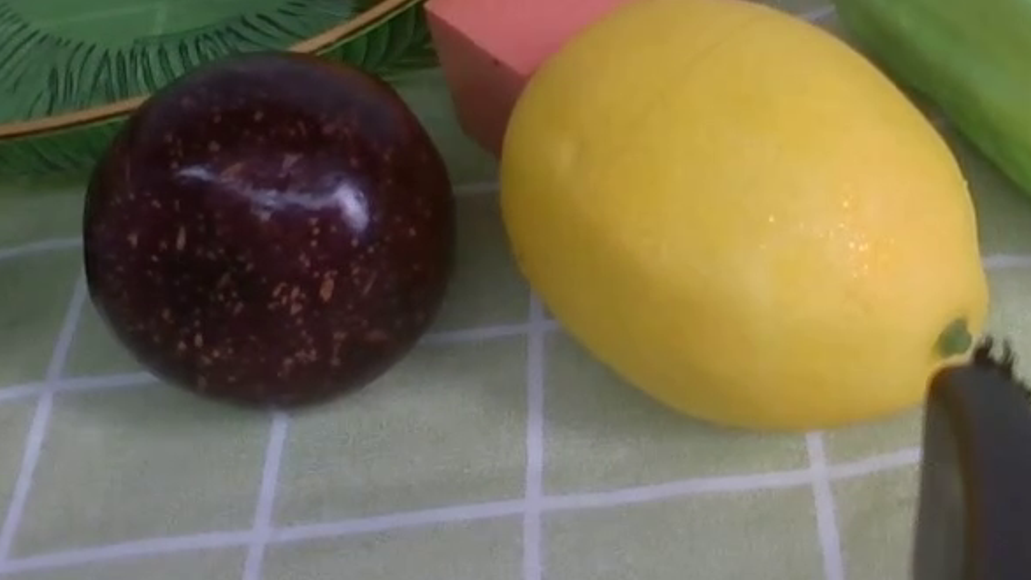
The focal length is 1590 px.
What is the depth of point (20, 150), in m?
0.34
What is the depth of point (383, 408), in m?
0.30
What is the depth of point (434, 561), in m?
0.27
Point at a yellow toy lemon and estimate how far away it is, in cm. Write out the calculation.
Position in the image: (740, 222)
Edges: (612, 367), (878, 70)
Size in pixels = √((878 - 612)² + (367 - 70)²) = 399 px
True size ≈ 6.8 cm
Depth = focal length × true size / size in pixels = 1590 × 6.8 / 399 = 27.1 cm
